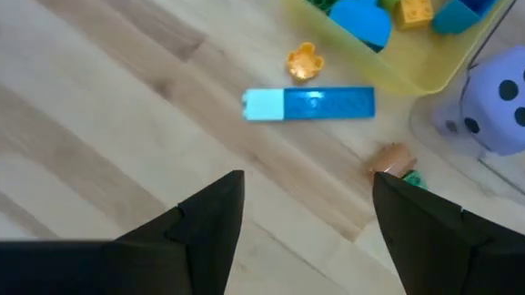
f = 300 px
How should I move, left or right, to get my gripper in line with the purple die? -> right
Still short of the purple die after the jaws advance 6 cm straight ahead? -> Yes.
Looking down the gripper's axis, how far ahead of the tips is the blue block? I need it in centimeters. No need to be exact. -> 20
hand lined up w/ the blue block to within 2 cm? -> No.
